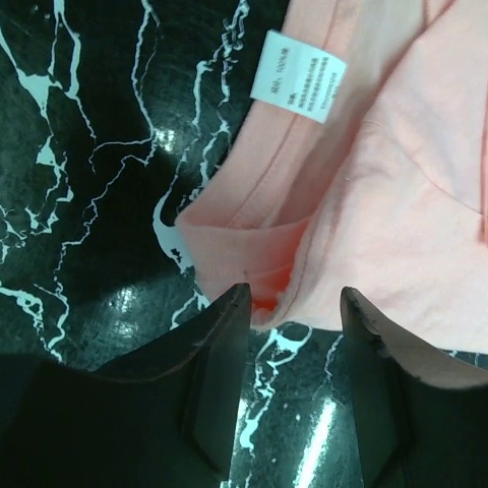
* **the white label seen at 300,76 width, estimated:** 3.4 centimetres.
